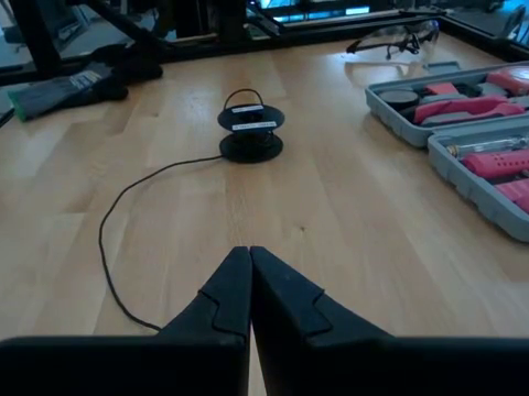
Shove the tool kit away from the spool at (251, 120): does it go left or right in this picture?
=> right
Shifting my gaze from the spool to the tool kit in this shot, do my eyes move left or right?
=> right
